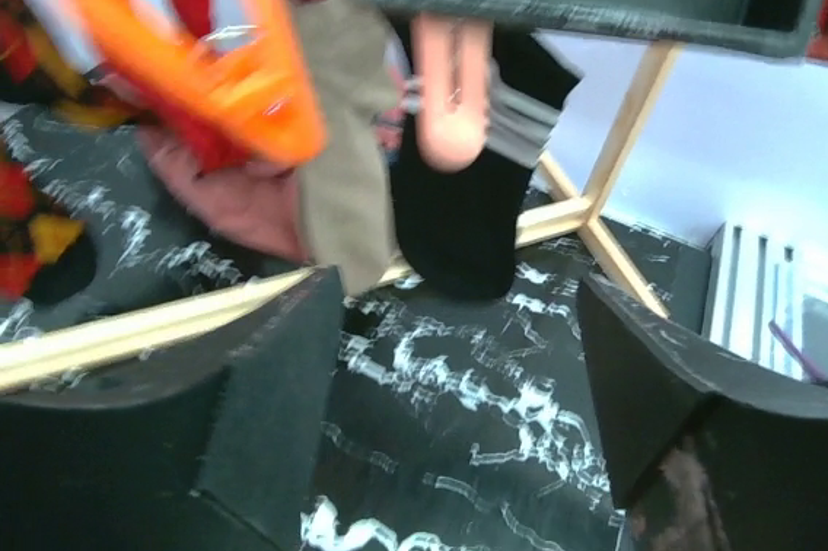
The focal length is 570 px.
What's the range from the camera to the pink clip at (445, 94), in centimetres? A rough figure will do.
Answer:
Roughly 12 cm.
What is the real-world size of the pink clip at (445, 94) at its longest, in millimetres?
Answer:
About 33 mm, I think.
